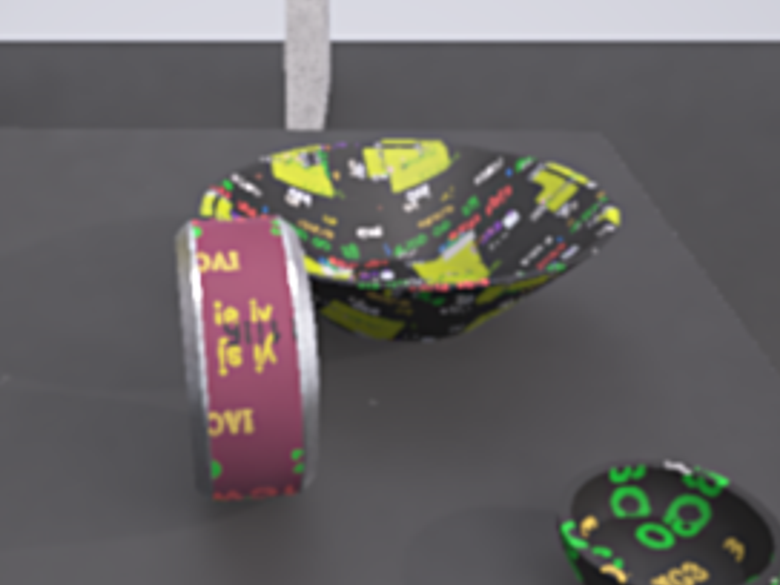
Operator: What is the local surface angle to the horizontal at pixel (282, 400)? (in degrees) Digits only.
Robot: 77
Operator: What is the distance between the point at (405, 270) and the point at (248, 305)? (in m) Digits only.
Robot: 0.200
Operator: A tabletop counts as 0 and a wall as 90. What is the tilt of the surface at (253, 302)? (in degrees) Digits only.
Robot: 40
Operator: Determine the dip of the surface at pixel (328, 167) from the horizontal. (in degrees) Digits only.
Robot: 46
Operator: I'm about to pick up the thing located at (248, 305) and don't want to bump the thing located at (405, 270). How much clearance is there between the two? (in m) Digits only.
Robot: 0.013
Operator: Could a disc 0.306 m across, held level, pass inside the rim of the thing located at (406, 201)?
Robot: No.
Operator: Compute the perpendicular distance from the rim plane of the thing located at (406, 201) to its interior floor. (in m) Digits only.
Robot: 0.043
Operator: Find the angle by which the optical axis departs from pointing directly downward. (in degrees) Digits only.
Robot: 64
